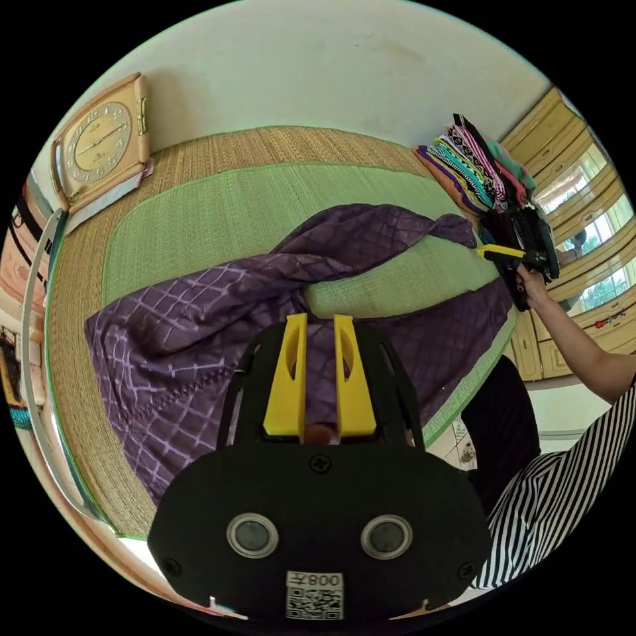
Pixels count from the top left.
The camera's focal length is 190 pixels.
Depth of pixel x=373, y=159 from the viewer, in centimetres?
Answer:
50.8 cm.
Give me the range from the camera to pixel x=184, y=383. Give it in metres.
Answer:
0.211 m.
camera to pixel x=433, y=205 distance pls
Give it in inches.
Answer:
20.7 in.
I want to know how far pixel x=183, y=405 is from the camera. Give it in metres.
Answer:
0.203 m.
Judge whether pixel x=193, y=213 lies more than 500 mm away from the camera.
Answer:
No.
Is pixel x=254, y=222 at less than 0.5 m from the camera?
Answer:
Yes.
